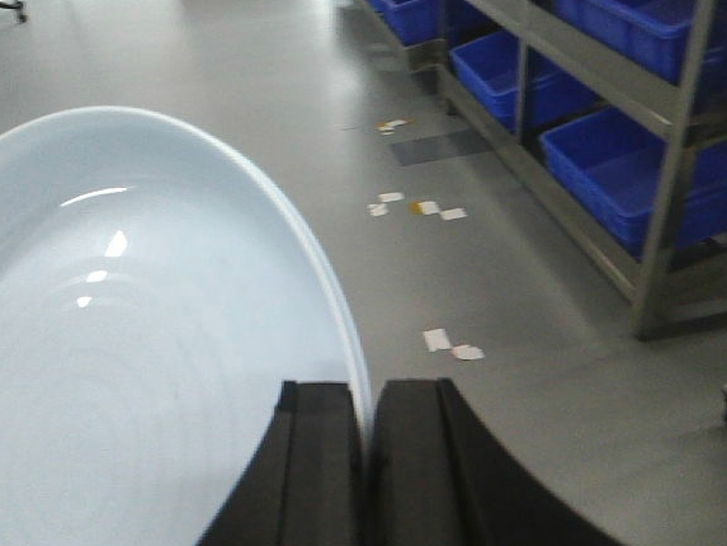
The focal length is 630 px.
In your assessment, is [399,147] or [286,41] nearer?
[399,147]

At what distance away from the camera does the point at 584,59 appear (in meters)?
1.416

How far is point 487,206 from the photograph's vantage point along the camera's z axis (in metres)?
1.912

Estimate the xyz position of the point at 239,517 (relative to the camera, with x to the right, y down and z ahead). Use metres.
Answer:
(-0.016, 0.031, 0.081)

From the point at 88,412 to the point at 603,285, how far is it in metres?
1.575

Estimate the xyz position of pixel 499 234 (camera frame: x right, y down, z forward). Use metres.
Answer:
(0.388, -0.111, 1.793)

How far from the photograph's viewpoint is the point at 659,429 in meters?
1.265

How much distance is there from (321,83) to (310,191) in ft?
3.022

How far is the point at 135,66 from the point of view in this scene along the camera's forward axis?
10.151 feet

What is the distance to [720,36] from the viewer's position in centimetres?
103.1

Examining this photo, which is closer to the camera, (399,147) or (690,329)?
(690,329)

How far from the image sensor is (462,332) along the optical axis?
4.927 feet

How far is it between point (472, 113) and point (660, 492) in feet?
4.467

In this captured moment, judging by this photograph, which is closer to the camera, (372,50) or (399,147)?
(399,147)

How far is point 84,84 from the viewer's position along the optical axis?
2.954m

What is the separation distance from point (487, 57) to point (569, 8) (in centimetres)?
79.6

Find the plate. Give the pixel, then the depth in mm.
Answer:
[109,377], 181 mm

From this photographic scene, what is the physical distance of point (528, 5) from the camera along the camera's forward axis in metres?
1.602
